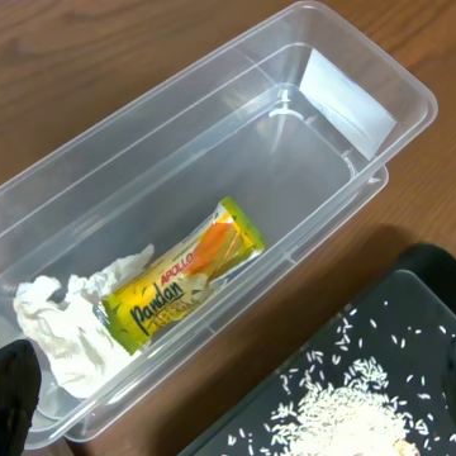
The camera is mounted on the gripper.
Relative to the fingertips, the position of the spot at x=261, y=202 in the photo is higher.
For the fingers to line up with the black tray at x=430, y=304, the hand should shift 154mm right.
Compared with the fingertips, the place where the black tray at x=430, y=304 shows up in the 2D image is higher.
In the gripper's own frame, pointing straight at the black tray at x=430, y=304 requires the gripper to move down.
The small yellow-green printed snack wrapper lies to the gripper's left.
